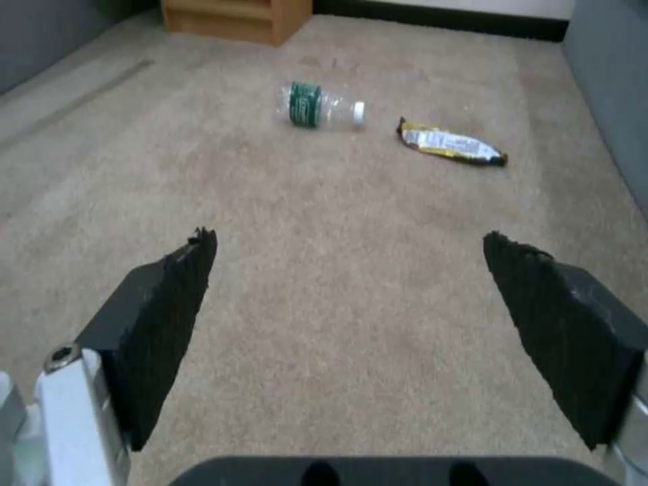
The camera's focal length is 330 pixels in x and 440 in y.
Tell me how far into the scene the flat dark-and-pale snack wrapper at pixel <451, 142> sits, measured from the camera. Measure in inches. 24 in
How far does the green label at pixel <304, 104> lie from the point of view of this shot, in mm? 643 mm
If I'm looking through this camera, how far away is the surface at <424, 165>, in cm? 59 cm
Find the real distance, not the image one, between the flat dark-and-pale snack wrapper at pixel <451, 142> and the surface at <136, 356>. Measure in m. 0.62 m
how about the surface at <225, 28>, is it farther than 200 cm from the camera no
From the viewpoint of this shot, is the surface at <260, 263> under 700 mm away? yes
